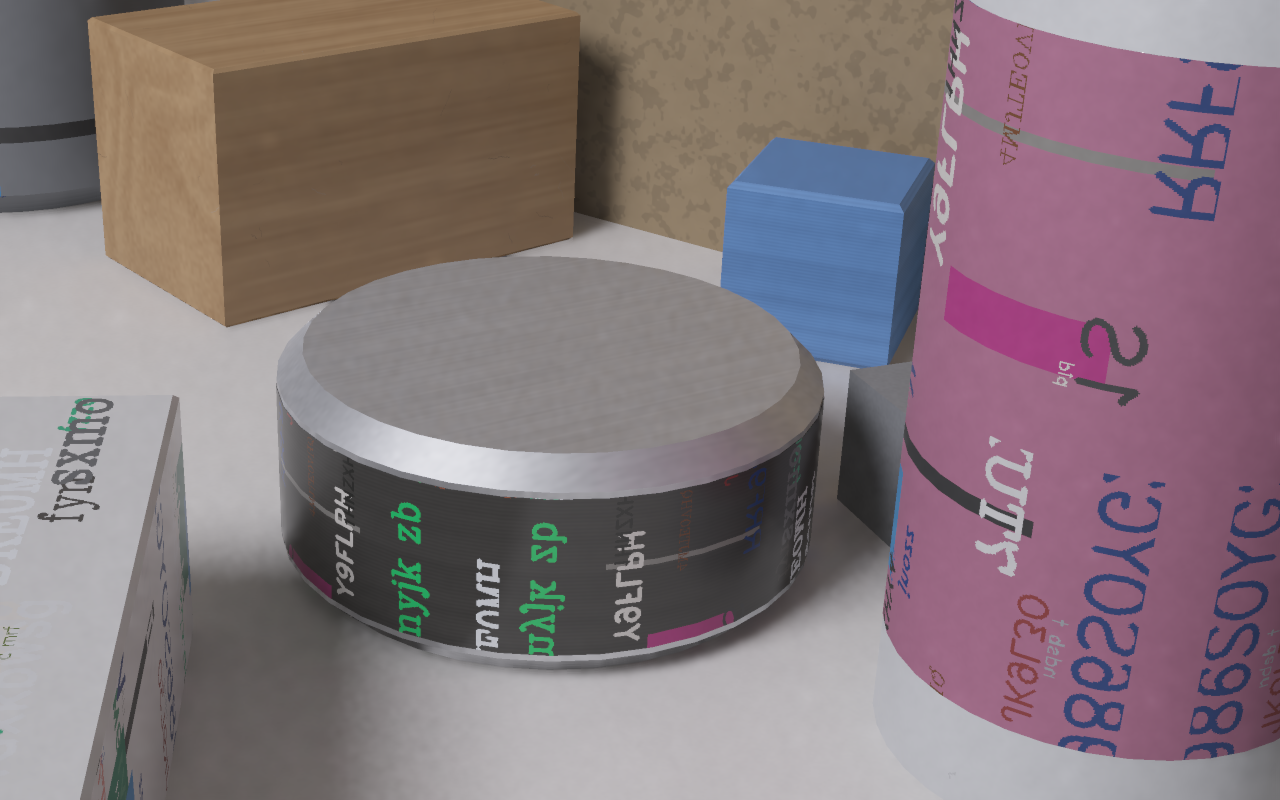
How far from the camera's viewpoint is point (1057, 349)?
0.216 meters

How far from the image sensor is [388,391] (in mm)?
273

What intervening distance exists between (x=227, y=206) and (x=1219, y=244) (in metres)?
0.220

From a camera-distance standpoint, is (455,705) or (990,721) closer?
(990,721)

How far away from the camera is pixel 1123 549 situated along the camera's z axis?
0.725ft

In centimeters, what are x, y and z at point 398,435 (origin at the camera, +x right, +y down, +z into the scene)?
(-3.4, 0.5, 26.1)

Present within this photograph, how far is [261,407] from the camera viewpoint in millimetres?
347

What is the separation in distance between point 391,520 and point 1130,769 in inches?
4.11

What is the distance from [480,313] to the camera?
11.86 inches

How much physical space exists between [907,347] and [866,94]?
0.184ft

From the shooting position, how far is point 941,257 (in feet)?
0.754

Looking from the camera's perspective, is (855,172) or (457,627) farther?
(855,172)

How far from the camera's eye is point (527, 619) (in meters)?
0.263

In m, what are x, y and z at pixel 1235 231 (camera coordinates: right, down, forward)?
(0.065, -0.018, 0.203)

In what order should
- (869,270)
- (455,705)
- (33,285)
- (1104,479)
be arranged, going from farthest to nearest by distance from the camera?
(33,285), (869,270), (455,705), (1104,479)

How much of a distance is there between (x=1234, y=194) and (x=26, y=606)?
0.140 metres

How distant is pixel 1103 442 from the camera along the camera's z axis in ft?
0.711
